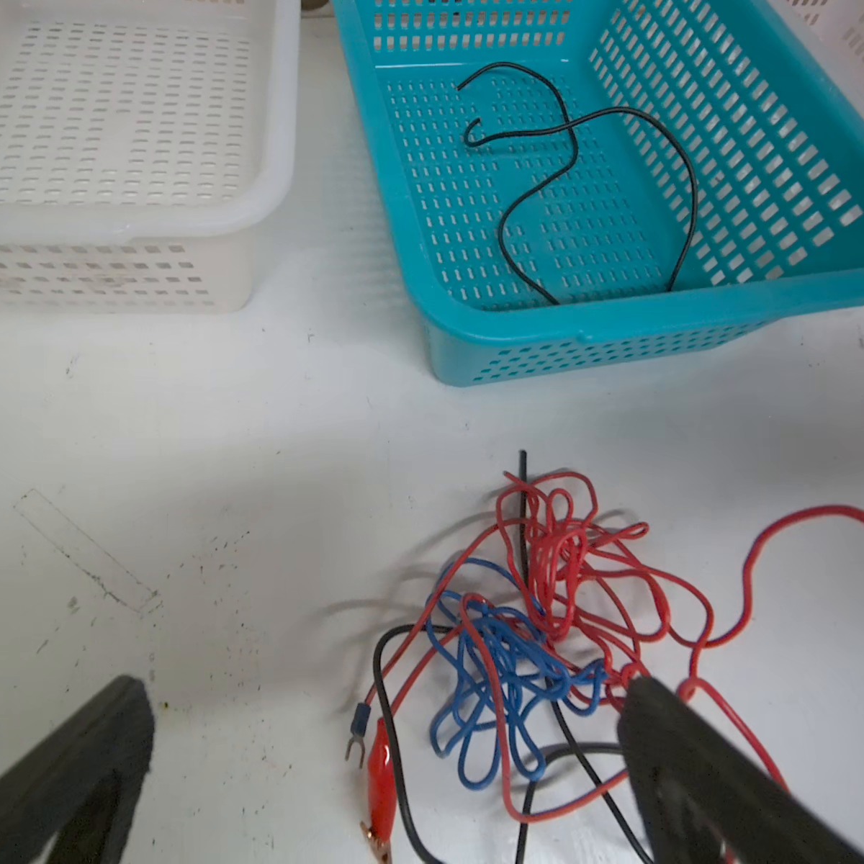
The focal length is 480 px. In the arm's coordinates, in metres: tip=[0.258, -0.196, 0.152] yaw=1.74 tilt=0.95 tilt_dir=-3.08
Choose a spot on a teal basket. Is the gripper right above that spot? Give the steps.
Teal basket: pixel (818, 229)
Spot straight below the gripper: (346, 697)
Error right in the image ≈ 0.246 m
Error up in the image ≈ 0.211 m
Image right, in the arm's axes = (cos(yaw), sin(yaw)) = (cos(1.74), sin(1.74)) = (-0.168, 0.986)
Image up, in the arm's axes = (-sin(yaw), cos(yaw)) = (-0.986, -0.168)
Move = error right · image right + error up · image up = 0.246 · (-0.168, 0.986) + 0.211 · (-0.986, -0.168) = (-0.249, 0.207) m
Target = tip + move = (0.258, -0.196) + (-0.249, 0.207) = (0.009, 0.011) m
Distance to move = √((-0.249)² + 0.207²) = 0.324 m
Lined up (within 0.02 m)? 0.324 ≥ 0.02, so no
